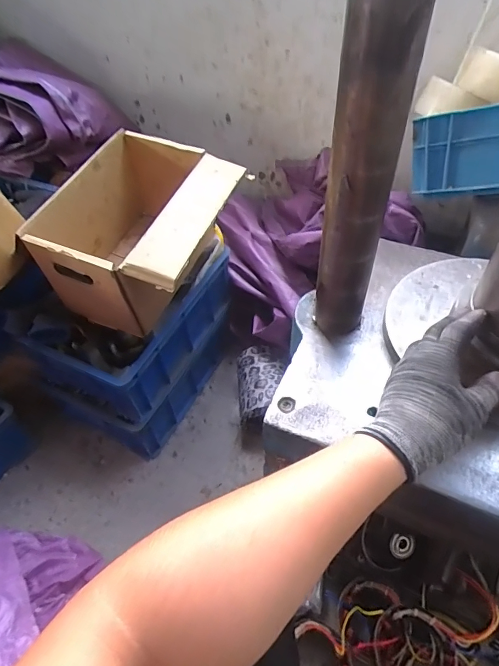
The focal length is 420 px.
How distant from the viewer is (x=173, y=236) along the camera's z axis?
0.670m

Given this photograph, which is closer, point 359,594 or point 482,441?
point 482,441

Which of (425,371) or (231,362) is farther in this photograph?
(231,362)

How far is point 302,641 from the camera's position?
703mm

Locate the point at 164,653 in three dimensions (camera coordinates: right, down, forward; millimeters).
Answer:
(-53, 200, 265)

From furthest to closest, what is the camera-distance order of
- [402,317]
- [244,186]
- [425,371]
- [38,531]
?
[244,186], [38,531], [402,317], [425,371]

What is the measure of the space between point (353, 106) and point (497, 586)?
0.721 metres

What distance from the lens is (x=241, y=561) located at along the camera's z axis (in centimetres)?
29.2

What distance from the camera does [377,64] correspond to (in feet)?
1.097

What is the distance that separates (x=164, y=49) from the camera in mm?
1020

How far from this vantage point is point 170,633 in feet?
0.877

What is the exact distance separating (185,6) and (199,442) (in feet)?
3.160

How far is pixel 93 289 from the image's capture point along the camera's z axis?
71.5 centimetres

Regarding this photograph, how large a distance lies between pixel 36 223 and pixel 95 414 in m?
0.475

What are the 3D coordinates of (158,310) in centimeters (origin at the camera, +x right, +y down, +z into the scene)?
(-17.6, -4.3, 81.7)

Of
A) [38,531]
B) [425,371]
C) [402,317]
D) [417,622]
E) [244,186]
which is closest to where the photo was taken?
[425,371]

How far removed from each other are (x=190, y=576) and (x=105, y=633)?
57 millimetres

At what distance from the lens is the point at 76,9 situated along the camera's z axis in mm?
1010

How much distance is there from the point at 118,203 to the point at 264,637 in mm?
792

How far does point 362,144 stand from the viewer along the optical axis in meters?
0.386

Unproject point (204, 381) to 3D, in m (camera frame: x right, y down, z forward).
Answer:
(-0.111, 0.118, 1.039)

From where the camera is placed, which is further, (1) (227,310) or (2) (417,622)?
(1) (227,310)

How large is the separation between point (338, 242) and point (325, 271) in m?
0.047
